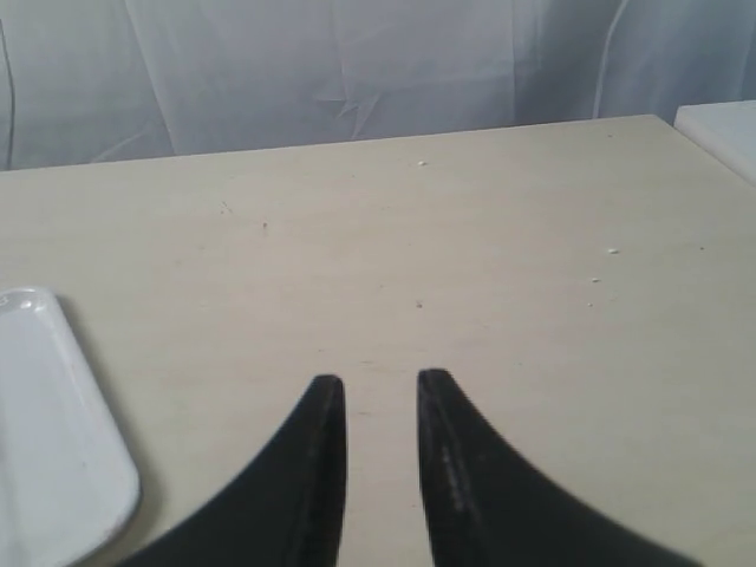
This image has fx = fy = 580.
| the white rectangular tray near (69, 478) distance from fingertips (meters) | 0.249 |
